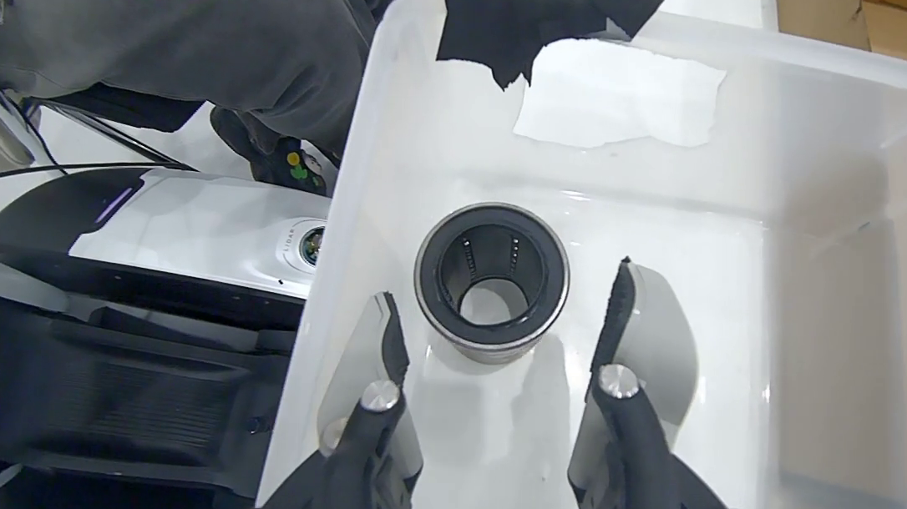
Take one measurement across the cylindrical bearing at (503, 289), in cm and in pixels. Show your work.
True size ≈ 5.7 cm
Endpoints: (438, 223), (545, 331)
Size in the image = √((545 - 438)² + (331 - 223)²) = 152 px
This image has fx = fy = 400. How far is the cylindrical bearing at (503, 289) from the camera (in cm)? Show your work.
Depth = focal length · true size / size in the image = 400 · 5.7 / 152 = 15.0 cm
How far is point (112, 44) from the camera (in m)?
0.306
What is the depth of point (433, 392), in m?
0.191
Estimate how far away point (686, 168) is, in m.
0.184
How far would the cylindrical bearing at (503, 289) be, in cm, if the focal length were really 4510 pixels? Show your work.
Depth = focal length · true size / size in the image = 4510 · 5.7 / 152 = 169.1 cm
